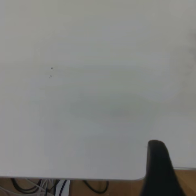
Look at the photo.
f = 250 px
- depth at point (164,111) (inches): 20
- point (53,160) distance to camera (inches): 19
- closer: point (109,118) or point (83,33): point (109,118)
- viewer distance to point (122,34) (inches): 24
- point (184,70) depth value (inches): 22
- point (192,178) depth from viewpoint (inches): 56
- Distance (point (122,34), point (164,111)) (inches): 8
